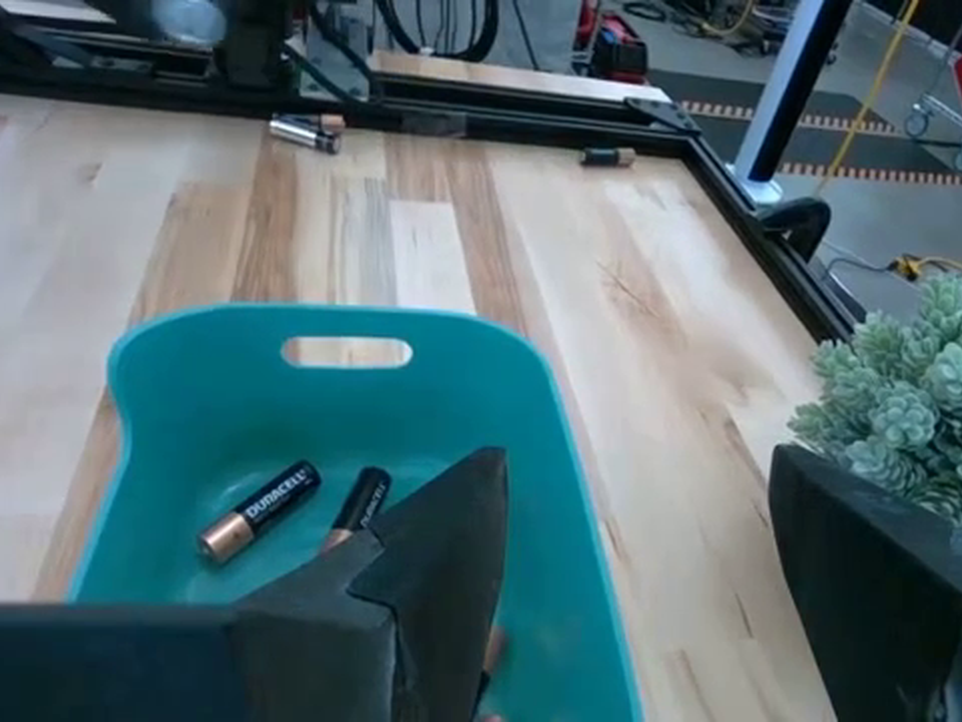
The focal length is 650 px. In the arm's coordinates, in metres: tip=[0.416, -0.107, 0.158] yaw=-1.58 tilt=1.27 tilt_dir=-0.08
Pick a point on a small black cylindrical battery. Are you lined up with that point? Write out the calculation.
Small black cylindrical battery: at (371, 488)
Where the gripper would land, going straight down: below the image
Error right in the image ~ -0.064 m
Error up in the image ~ 0.100 m
Image right, in the arm's axes = (cos(yaw), sin(yaw)) = (cos(-1.58), sin(-1.58)) = (-0.009, -1.000)
Image up, in the arm's axes = (-sin(yaw), cos(yaw)) = (1.000, -0.009)
Move = error right * image right + error up * image up = -0.064 * (-0.009, -1.000) + 0.100 * (1.000, -0.009) = (0.101, 0.063) m
Target = tip + move = (0.416, -0.107) + (0.101, 0.063) = (0.517, -0.044) m
Distance to move = sqrt(0.101**2 + 0.063**2) = 0.119 m
Lined up (within 0.02 m)? 0.119 >= 0.02, so no
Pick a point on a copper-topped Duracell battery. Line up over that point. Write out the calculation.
Copper-topped Duracell battery: at (233, 532)
Where the gripper would land, going straight down: below the image
Error right in the image ~ -0.108 m
Error up in the image ~ 0.072 m
Image right, in the arm's axes = (cos(yaw), sin(yaw)) = (cos(-1.58), sin(-1.58)) = (-0.009, -1.000)
Image up, in the arm's axes = (-sin(yaw), cos(yaw)) = (1.000, -0.009)
Move = error right * image right + error up * image up = -0.108 * (-0.009, -1.000) + 0.072 * (1.000, -0.009) = (0.073, 0.107) m
Target = tip + move = (0.416, -0.107) + (0.073, 0.107) = (0.489, 0.000) m
Distance to move = sqrt(0.073**2 + 0.107**2) = 0.130 m
Lined up before the move (within 0.02 m)? 0.130 >= 0.02, so no
